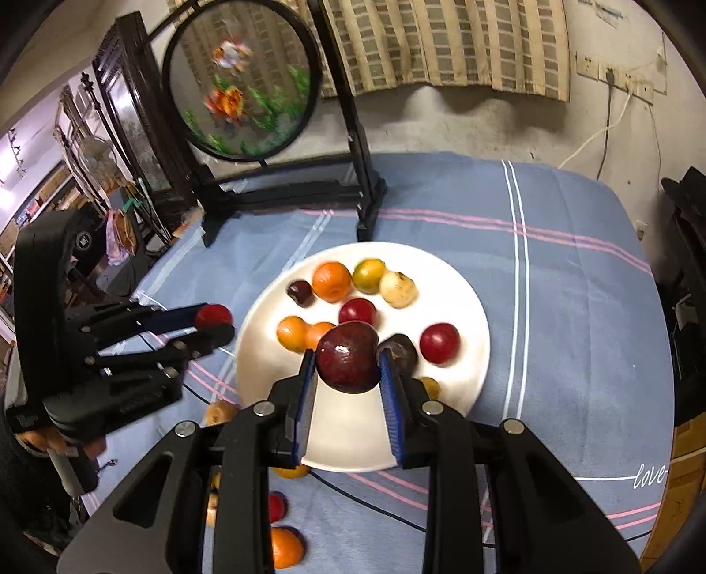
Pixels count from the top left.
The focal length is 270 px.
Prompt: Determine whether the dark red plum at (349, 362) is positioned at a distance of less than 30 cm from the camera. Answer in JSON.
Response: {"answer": true}

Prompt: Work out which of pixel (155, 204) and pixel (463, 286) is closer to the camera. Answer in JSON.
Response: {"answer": "pixel (463, 286)"}

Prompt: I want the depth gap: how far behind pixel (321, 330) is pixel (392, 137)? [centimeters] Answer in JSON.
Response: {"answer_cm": 68.4}

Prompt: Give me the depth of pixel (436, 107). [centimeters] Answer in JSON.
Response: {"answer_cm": 76.2}

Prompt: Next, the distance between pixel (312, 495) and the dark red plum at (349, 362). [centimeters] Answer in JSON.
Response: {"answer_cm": 17.8}

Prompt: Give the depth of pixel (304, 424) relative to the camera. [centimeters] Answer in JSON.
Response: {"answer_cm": 8.0}

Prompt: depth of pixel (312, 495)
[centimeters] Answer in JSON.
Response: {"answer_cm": 19.3}

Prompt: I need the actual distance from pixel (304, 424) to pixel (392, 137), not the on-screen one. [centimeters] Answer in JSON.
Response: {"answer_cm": 108.6}

